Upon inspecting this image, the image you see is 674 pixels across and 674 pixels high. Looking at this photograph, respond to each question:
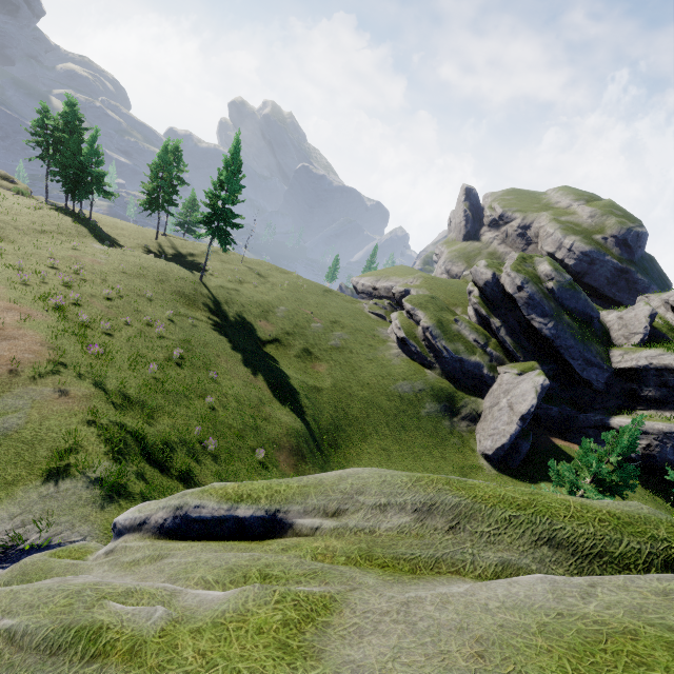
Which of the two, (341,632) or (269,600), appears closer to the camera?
(341,632)

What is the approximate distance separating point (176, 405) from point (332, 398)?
1548cm

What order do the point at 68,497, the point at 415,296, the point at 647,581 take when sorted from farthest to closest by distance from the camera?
the point at 415,296 > the point at 68,497 > the point at 647,581

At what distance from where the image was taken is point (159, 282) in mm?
32000

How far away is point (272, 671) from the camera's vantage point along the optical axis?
187cm

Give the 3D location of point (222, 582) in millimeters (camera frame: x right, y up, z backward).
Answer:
(-1060, -2282, -3127)

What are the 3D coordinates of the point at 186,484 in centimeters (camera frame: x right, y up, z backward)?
(-591, -583, -1328)

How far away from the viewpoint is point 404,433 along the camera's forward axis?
3069 centimetres

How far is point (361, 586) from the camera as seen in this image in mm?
2637

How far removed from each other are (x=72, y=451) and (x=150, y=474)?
255cm

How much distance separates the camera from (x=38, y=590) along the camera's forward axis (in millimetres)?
3072

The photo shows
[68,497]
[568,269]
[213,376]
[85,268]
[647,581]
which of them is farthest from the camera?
[568,269]

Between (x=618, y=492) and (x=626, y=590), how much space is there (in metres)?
19.3

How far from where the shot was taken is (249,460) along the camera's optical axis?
18.2 metres

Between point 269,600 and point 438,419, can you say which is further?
point 438,419

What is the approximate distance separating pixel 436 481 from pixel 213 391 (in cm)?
2050

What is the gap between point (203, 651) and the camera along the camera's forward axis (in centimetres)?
216

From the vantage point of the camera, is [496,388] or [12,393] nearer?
[12,393]

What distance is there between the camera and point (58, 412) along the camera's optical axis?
486 inches

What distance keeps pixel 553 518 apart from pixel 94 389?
55.0 feet

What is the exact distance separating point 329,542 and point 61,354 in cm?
1763

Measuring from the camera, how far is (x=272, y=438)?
2131 centimetres

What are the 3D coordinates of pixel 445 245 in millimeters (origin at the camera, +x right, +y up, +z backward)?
(23712, 19817, -73312)
